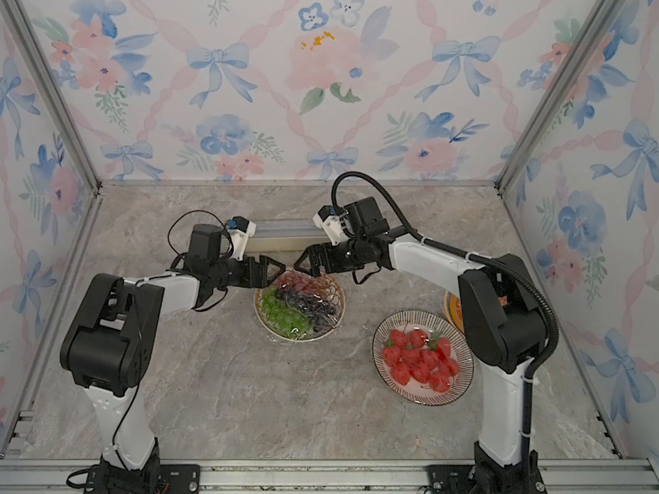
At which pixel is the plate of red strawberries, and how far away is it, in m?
(423, 357), 0.871 m
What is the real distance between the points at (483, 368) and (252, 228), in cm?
50.5
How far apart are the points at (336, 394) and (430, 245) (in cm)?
37.9
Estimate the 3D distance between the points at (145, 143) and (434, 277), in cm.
84.2
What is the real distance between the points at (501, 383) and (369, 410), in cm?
32.6
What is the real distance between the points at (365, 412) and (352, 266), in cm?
28.6
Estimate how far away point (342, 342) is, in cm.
93.7
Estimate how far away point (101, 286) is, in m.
0.549
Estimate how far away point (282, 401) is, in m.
0.856
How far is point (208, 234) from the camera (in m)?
0.793
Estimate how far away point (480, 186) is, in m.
1.242
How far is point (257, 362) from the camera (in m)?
0.905
